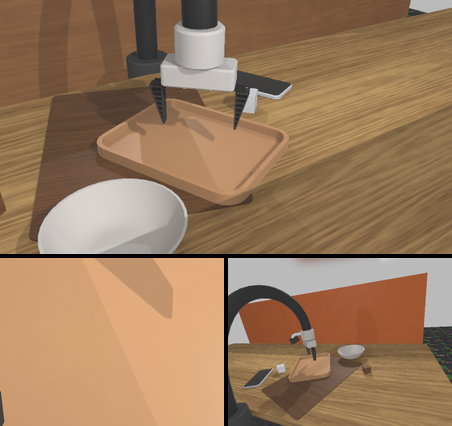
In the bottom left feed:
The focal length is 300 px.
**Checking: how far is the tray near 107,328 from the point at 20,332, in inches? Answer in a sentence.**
distance from the tray near 107,328 to the point at 20,332 is roughly 1.7 inches

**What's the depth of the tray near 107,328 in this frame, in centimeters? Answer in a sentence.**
The camera sees the tray near 107,328 at a depth of 14.2 centimeters.

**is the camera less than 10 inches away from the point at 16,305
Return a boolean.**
True

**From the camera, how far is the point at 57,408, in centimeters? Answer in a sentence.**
Seen from the camera, the point at 57,408 lies at a depth of 15.7 centimeters.

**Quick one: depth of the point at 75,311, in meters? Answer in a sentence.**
The camera is separated from the point at 75,311 by 0.140 meters.

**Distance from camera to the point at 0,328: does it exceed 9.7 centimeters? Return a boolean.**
True

